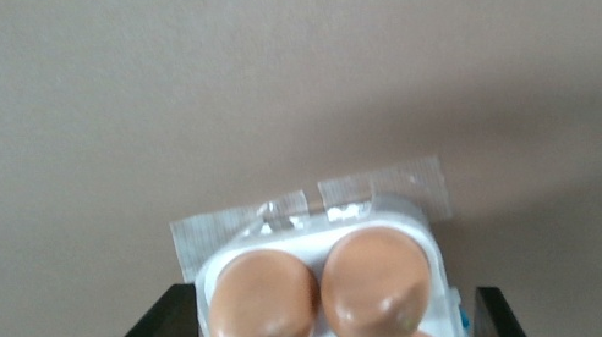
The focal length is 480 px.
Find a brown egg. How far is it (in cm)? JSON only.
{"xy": [263, 303], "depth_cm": 16.8}
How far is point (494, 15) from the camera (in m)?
0.209
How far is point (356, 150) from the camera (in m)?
0.220
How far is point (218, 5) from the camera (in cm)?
21.4
